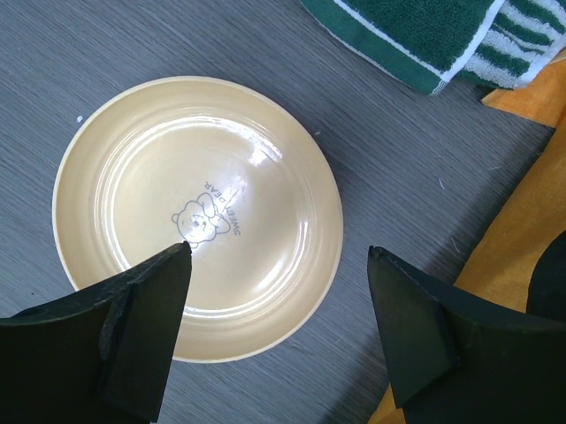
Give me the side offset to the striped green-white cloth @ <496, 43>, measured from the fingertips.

Right by 12.7 cm.

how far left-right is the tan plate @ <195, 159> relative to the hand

Left by 6.1 cm.

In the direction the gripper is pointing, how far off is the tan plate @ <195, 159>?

10.5 cm.

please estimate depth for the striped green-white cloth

20.1 cm.

